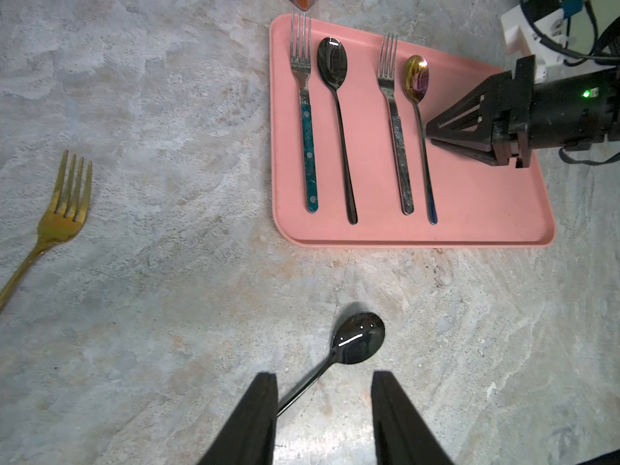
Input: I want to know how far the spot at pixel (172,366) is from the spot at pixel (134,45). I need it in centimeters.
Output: 29 cm
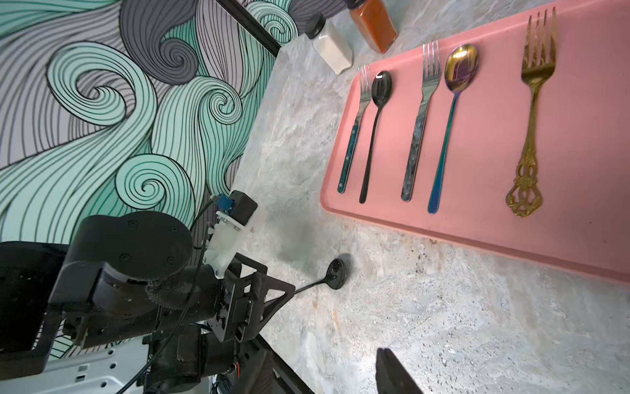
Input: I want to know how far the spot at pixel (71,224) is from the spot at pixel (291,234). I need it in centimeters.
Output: 51 cm
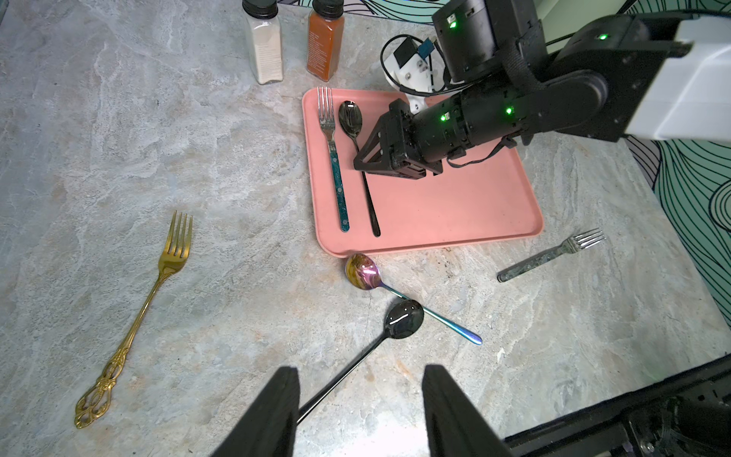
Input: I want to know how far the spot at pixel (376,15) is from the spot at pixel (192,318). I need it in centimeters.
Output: 60 cm
